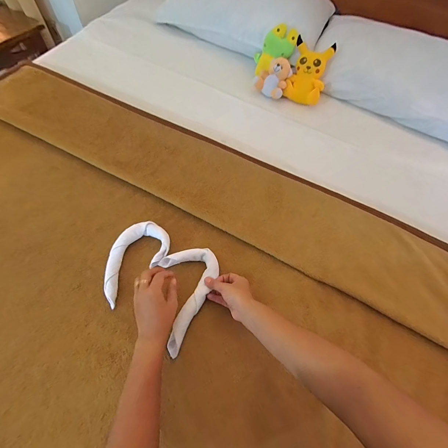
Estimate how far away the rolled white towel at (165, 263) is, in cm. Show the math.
Edges: (215, 256), (167, 351)
True span ≈ 23.3 cm
Apparent span = √((215 − 167)² + (351 − 256)²) = 106 px
Focal length ≈ 250 px
Depth = focal length × true span / apparent span = 250 × 23.3 / 106 = 55.0 cm
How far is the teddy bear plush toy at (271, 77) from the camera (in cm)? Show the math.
Edges: (282, 57), (264, 96)
True span ≈ 14.9 cm
Apparent span = √((282 − 264)² + (96 − 57)²) = 43 px
Depth = focal length × true span / apparent span = 250 × 14.9 / 43 = 86.6 cm
